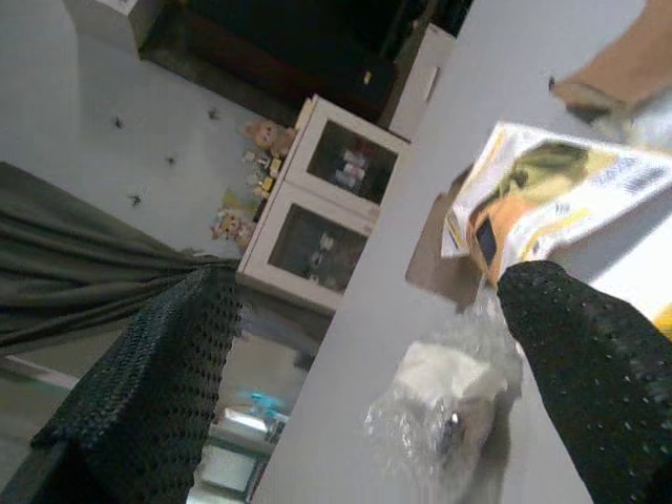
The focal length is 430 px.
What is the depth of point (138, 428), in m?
0.061
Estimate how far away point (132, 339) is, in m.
0.071
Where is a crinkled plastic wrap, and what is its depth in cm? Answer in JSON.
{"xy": [431, 424], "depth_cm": 26.0}
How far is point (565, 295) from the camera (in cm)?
7.7
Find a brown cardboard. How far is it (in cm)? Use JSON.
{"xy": [631, 70], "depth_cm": 24.7}
